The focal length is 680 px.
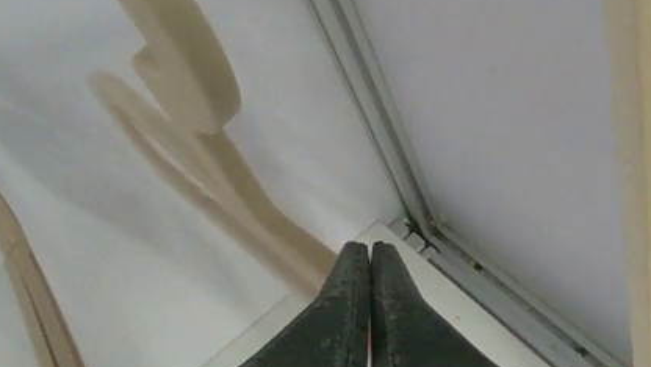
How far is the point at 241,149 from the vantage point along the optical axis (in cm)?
63.3

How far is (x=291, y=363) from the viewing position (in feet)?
0.274

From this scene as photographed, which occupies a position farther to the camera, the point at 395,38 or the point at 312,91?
the point at 312,91

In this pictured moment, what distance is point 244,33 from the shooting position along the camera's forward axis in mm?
577

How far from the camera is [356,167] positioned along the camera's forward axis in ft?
2.366

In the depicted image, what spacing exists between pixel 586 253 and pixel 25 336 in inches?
18.96

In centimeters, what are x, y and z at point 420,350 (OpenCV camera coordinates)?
(1.2, 2.1, 8.6)

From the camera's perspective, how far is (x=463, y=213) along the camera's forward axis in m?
0.700

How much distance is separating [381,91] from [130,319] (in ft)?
1.061

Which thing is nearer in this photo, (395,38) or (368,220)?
(395,38)

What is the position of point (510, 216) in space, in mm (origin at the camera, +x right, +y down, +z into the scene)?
(170, 30, 607)

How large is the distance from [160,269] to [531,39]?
410 mm

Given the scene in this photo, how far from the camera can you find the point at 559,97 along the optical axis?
16.29 inches

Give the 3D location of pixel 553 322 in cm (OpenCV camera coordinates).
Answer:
(22.7, 13.9, 65.8)

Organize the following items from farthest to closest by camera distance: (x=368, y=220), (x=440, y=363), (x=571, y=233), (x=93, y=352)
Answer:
(x=368, y=220) → (x=93, y=352) → (x=571, y=233) → (x=440, y=363)

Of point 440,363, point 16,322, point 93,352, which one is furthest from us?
point 93,352

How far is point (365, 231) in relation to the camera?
77.5 cm

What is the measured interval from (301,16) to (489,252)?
0.322 metres

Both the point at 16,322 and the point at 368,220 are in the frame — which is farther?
the point at 368,220

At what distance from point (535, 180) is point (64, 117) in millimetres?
366

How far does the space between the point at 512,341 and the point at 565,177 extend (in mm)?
212

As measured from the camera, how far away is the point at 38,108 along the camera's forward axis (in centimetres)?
51.8

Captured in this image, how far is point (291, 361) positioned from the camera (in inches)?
3.32
